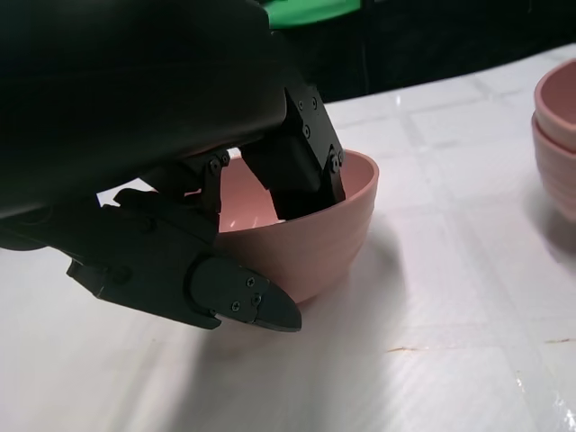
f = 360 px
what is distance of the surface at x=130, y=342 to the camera About 20.2 centimetres.
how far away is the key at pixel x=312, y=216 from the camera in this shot No key in this image.
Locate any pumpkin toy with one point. Not in the image.
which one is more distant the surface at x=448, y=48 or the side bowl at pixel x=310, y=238 The surface at x=448, y=48.
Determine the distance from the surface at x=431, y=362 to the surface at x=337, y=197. About 8.0 centimetres.
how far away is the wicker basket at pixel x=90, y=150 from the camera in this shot No wicker basket in this image.
